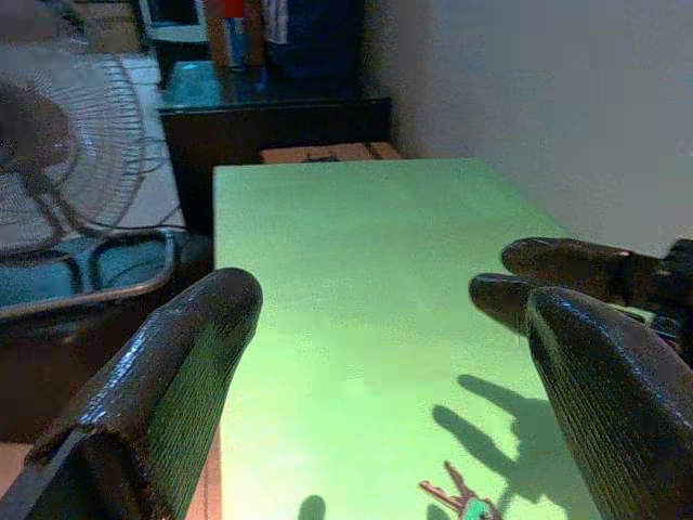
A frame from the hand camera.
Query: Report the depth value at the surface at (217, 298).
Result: Approx. 86 millimeters
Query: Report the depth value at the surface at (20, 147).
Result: Approx. 676 millimeters
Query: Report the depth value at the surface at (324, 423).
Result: Approx. 332 millimeters
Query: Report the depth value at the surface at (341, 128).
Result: Approx. 1005 millimeters
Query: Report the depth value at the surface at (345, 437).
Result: Approx. 324 millimeters
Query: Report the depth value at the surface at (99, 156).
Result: Approx. 723 millimeters
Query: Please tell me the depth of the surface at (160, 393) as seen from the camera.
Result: Approx. 62 millimeters
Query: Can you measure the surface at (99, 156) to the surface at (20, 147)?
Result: Approx. 107 millimeters
